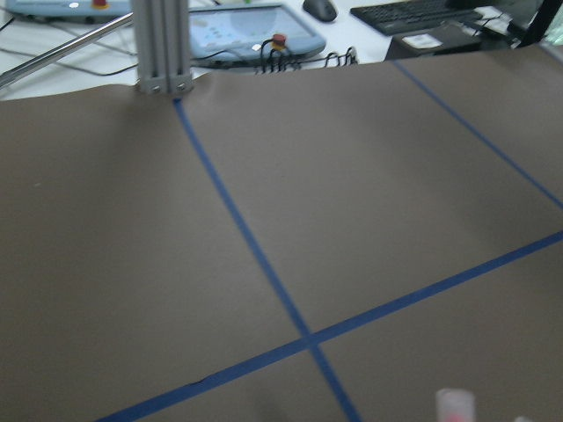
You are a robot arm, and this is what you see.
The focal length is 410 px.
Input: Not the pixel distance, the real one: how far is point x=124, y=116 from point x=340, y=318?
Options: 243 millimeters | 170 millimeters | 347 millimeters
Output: 347 millimeters
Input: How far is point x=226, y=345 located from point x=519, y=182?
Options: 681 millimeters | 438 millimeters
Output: 438 millimeters
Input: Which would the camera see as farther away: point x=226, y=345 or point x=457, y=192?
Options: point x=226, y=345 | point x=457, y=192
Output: point x=457, y=192
